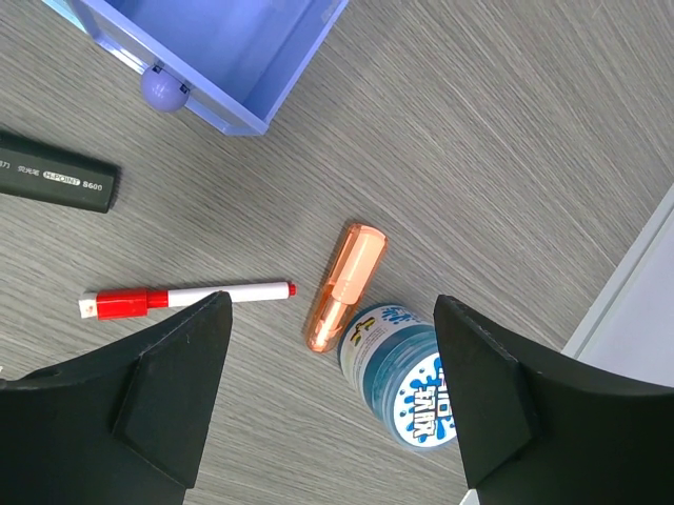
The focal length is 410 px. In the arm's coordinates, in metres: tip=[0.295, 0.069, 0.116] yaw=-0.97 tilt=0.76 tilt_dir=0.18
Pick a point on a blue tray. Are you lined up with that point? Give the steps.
Blue tray: pixel (228, 58)
Spot straight below the gripper: (269, 251)
Offset right in the picture ≈ -0.020 m
Offset up in the picture ≈ 0.103 m
Picture right, in the arm's axes = (cos(yaw), sin(yaw)) = (cos(-0.97), sin(-0.97)) = (0.565, -0.825)
Picture up, in the arm's axes = (-sin(yaw), cos(yaw)) = (0.825, 0.565)
Move = offset right × picture right + offset up × picture up = -0.020 × (0.565, -0.825) + 0.103 × (0.825, 0.565) = (0.074, 0.075) m
Target = tip + move = (0.295, 0.069) + (0.074, 0.075) = (0.369, 0.144) m
Distance to move = √(0.074² + 0.075²) = 0.105 m
Lined up (within 0.02 m)? 0.105 ≥ 0.02, so no
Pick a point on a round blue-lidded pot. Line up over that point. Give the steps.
Round blue-lidded pot: pixel (387, 351)
Spot straight below the gripper: (269, 251)
Offset right in the picture ≈ 0.056 m
Offset up in the picture ≈ -0.051 m
Picture right, in the arm's axes = (cos(yaw), sin(yaw)) = (cos(-0.97), sin(-0.97)) = (0.565, -0.825)
Picture up, in the arm's axes = (-sin(yaw), cos(yaw)) = (0.825, 0.565)
Move = offset right × picture right + offset up × picture up = 0.056 × (0.565, -0.825) + (-0.051) × (0.825, 0.565) = (-0.010, -0.075) m
Target = tip + move = (0.295, 0.069) + (-0.010, -0.075) = (0.285, -0.006) m
Distance to move = √((-0.010)² + (-0.075)²) = 0.076 m
Lined up before the move (within 0.02 m)? 0.076 ≥ 0.02, so no
